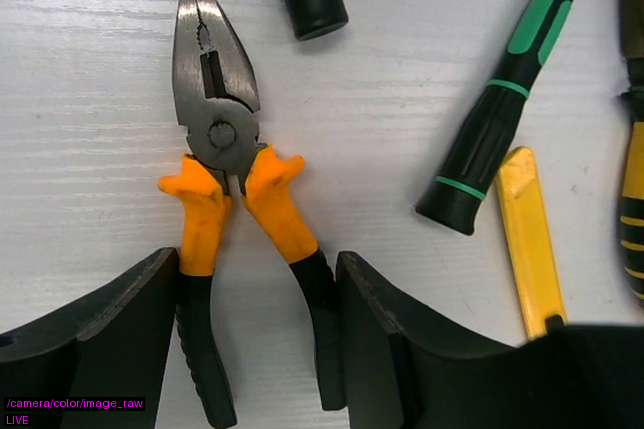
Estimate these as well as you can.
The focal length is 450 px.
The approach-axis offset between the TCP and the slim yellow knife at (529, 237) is 1.0 cm.
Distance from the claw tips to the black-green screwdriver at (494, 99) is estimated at 9.2 cm.
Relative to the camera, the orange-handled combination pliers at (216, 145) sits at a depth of 13.2 cm.
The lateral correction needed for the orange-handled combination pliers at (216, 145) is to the left.
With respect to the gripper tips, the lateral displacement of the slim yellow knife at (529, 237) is 9.5 cm to the right.
